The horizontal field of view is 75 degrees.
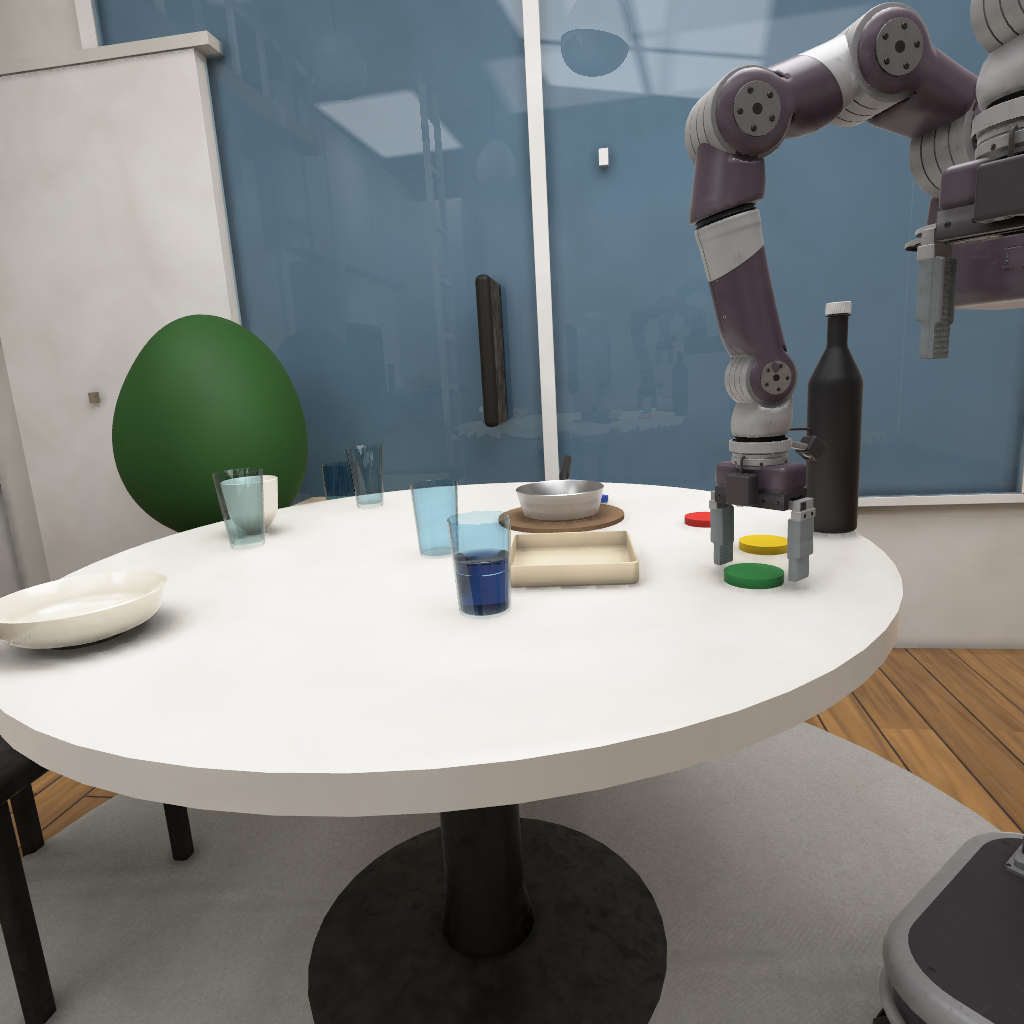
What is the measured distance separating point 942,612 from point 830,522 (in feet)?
5.457

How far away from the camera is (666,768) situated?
0.514 m

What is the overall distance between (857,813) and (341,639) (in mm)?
1331

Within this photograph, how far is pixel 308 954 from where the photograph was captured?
120.1 centimetres

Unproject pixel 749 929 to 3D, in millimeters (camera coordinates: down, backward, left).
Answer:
(746, -1199, -425)

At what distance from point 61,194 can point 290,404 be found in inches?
48.41

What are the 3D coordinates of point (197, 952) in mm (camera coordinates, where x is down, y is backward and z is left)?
(801, -1219, 572)

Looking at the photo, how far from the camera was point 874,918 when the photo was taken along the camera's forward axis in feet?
3.961

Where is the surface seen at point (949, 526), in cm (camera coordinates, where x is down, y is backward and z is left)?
(4.8, -224.0, -146.1)

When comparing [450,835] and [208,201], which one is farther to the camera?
[208,201]

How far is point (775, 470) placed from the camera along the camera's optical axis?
0.763 meters

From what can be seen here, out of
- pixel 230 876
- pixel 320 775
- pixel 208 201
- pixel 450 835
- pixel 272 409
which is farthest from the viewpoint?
pixel 208 201

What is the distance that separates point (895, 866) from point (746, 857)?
0.282m

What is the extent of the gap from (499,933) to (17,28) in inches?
126.01

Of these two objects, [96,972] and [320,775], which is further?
[96,972]

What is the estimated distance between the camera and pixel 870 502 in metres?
2.224

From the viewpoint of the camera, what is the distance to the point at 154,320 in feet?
7.911

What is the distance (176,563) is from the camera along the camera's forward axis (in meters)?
1.072

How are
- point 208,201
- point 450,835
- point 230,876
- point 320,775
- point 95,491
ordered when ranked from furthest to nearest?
point 95,491 → point 208,201 → point 230,876 → point 450,835 → point 320,775

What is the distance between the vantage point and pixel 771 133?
69.1 centimetres

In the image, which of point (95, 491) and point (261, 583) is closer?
point (261, 583)

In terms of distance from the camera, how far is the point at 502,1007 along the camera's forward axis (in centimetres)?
105.2

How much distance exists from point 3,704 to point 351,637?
315mm
